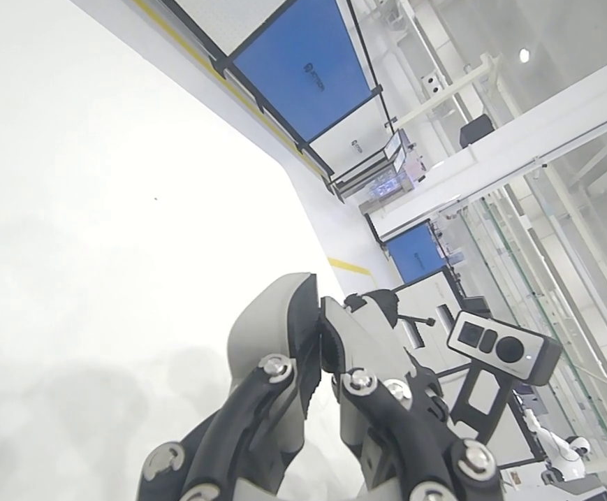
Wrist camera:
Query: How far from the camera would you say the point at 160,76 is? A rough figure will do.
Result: Estimated at 43 cm.
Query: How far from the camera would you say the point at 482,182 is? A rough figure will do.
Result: Estimated at 371 cm.
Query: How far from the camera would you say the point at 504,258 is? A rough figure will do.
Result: Estimated at 489 cm.
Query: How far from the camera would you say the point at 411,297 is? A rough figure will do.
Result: Estimated at 120 cm.
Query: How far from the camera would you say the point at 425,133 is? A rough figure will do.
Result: Estimated at 534 cm.
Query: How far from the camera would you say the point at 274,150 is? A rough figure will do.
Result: Estimated at 261 cm.
